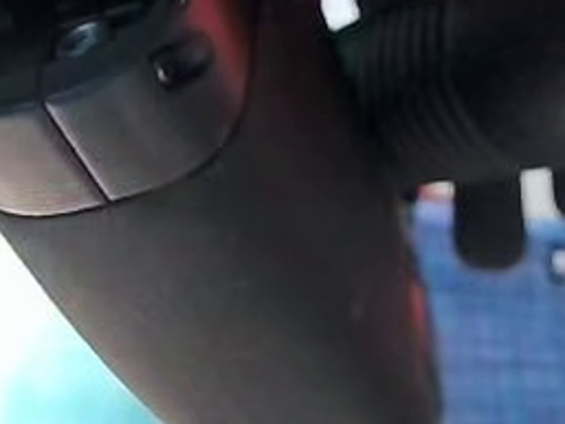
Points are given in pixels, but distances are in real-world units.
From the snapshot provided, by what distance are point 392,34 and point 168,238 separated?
0.119ft

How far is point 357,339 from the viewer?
76mm

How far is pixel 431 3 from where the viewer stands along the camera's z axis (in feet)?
0.251

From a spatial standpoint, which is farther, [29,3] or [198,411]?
[198,411]

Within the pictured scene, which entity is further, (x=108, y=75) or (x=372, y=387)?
(x=372, y=387)

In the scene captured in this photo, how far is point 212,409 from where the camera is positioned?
8.2 cm

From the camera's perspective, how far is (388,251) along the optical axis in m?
0.076

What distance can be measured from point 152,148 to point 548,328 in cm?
23.0

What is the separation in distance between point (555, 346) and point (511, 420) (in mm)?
36

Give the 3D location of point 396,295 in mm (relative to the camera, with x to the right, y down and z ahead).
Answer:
(13, 10, 78)

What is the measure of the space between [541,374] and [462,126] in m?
0.201

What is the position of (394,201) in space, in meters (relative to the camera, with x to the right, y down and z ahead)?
(0.013, -0.001, 0.078)

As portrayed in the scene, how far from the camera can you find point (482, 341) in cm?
23.7

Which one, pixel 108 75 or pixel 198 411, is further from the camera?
pixel 198 411

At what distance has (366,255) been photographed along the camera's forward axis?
0.240 feet

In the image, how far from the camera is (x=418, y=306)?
83 mm

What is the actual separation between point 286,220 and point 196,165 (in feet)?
0.036

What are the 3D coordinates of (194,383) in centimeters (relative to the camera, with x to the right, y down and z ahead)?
(-0.9, 1.9, 8.0)

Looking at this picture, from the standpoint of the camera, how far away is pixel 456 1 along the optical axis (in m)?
0.074

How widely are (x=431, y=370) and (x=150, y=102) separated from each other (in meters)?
0.053

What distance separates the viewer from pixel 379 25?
81 millimetres
